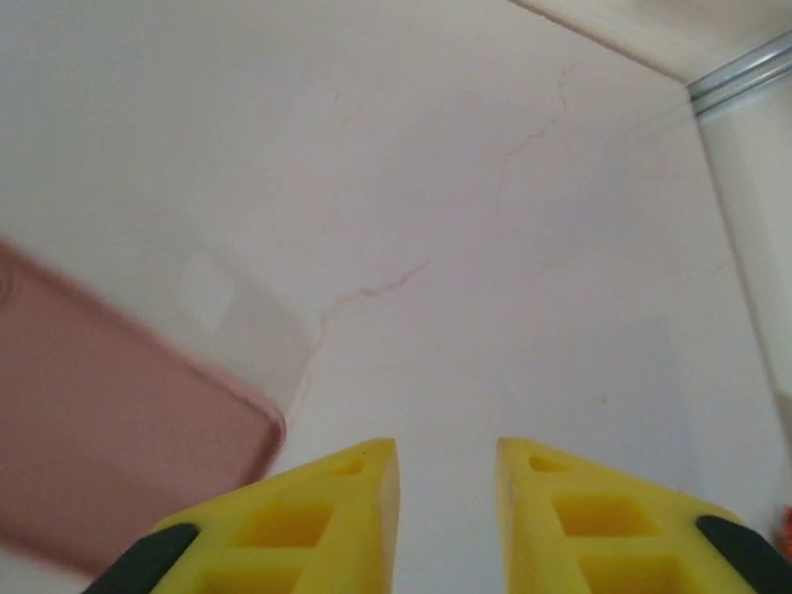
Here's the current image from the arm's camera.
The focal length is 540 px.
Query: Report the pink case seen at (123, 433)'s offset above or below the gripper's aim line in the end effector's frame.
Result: 6.0 cm down
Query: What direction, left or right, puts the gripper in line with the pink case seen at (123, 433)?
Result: left
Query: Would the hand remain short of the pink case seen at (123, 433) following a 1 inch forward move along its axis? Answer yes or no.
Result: yes
